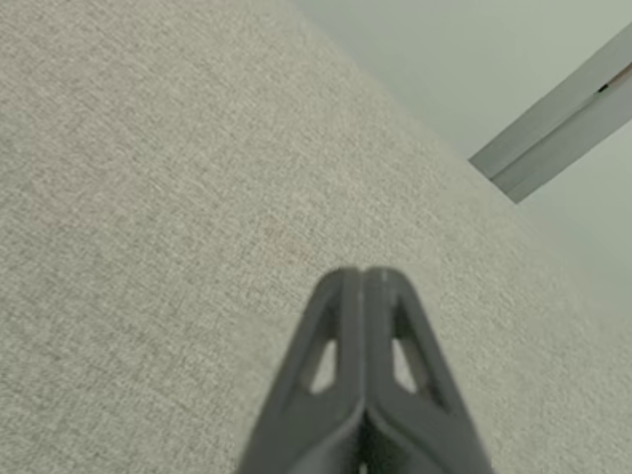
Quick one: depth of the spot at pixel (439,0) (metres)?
0.713m

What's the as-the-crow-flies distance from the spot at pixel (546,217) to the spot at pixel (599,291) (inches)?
14.1in

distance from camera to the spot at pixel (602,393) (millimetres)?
374mm

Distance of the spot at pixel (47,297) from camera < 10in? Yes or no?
yes

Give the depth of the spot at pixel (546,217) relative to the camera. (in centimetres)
81.6cm

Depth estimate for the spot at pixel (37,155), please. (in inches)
9.0in

